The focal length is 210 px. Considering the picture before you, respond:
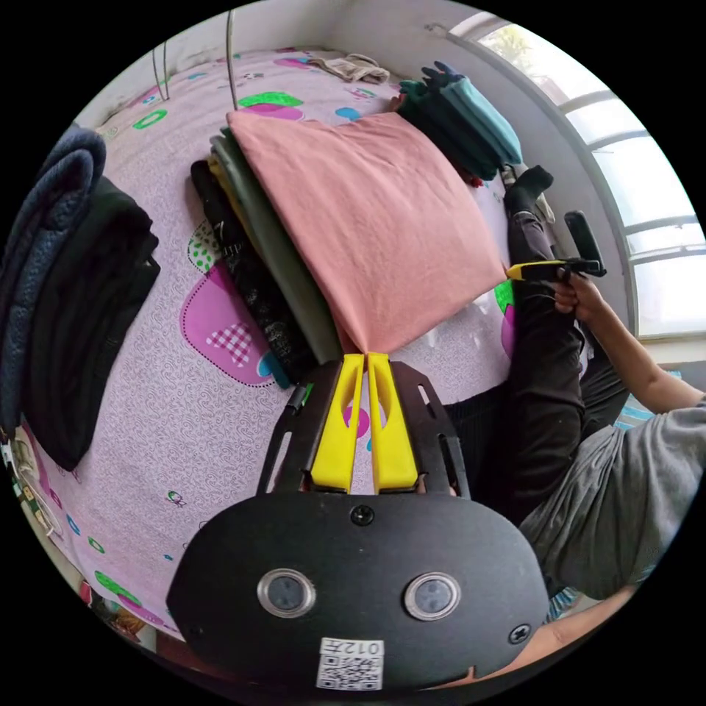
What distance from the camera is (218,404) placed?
0.214 m

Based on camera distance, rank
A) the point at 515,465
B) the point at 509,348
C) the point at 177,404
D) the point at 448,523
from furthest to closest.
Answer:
the point at 509,348 → the point at 515,465 → the point at 177,404 → the point at 448,523

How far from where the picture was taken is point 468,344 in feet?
1.223

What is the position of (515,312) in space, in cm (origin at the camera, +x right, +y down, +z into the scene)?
(44.1, -13.0, 46.2)

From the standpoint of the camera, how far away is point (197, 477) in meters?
0.196

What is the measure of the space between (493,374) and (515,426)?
126 millimetres

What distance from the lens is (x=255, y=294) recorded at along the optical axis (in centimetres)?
21.6

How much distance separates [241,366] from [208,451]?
119 mm

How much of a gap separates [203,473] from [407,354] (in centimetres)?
33.4

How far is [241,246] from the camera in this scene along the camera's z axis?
8.12 inches

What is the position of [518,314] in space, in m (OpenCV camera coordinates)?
(0.448, -0.126, 0.458)

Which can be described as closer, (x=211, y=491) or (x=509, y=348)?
(x=211, y=491)

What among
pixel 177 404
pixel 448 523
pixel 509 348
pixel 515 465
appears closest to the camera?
pixel 448 523

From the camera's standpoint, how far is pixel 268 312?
0.222 metres

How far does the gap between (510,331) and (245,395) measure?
0.590 m

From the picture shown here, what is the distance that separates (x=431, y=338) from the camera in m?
0.333

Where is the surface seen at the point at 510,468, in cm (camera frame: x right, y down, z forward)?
(31.6, 21.9, 31.7)

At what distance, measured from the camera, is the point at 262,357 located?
0.778 ft

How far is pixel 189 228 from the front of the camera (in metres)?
0.195

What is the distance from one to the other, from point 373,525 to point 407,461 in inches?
1.09

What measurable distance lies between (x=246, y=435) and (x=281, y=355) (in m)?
0.110

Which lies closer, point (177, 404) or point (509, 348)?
point (177, 404)

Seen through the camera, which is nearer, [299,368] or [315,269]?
[315,269]
